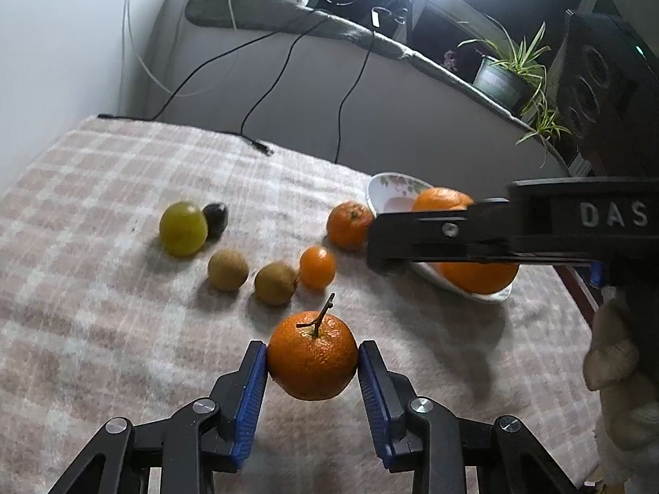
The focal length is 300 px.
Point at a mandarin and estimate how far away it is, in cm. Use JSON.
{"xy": [312, 366], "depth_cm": 10.9}
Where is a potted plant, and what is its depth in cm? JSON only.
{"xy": [508, 74], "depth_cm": 50.7}
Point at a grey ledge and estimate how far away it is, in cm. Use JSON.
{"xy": [363, 41], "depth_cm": 43.5}
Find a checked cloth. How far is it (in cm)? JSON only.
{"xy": [74, 289], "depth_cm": 13.3}
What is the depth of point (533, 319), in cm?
29.2
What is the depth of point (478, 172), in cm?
66.9
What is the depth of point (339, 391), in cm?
11.5
